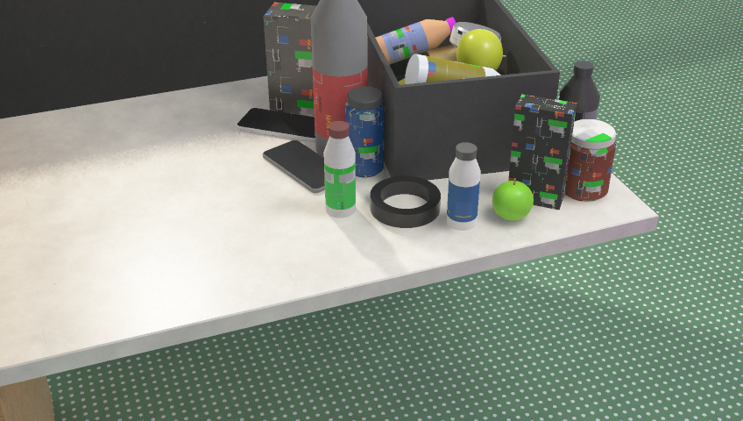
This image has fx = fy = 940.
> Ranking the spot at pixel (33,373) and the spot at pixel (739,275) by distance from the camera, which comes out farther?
The spot at pixel (739,275) is deeper.
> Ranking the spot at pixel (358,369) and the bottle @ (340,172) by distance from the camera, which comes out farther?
The spot at pixel (358,369) is deeper.
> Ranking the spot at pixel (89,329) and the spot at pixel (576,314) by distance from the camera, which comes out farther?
The spot at pixel (576,314) is deeper.
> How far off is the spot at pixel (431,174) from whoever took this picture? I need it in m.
Roughly 1.51m from the viewpoint.
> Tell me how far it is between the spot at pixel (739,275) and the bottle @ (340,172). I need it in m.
Roughly 1.45m.
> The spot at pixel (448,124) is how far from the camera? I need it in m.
Close to 1.46m.
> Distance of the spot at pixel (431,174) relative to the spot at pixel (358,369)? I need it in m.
Around 0.77m, point to point.
